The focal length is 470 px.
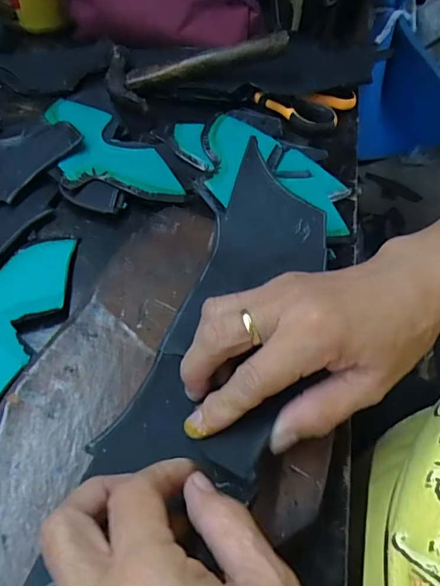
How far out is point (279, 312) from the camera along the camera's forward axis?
9.12 inches

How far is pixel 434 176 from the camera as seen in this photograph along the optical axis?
1.70 metres

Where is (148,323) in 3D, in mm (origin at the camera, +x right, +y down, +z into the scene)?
(-46, 19, 298)

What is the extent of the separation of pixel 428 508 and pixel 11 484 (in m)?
0.20

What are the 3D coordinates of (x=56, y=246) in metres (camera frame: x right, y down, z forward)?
(-0.122, -0.035, 0.349)

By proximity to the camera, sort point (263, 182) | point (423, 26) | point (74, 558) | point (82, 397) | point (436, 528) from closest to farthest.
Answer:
point (74, 558), point (436, 528), point (82, 397), point (263, 182), point (423, 26)

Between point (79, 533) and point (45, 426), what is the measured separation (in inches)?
3.51

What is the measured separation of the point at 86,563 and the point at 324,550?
0.442 ft

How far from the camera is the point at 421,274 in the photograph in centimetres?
25.0

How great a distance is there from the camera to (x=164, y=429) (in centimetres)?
24.8

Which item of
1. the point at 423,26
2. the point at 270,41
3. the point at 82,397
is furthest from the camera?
the point at 423,26

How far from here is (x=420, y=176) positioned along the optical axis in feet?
5.56

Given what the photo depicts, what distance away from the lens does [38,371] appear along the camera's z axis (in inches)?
10.57

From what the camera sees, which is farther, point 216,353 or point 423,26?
point 423,26

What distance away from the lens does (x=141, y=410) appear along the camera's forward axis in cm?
25.3

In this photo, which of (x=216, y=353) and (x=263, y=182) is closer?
(x=216, y=353)

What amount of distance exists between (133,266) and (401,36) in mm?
1535

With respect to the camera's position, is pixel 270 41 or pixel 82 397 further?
pixel 270 41

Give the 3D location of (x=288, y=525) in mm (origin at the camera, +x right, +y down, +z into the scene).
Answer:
(34, 115, 230)

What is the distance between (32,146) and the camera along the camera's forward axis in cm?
39.5

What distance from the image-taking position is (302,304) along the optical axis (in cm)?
22.7

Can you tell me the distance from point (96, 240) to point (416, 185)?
62.14 inches

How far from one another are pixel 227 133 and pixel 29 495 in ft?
1.08
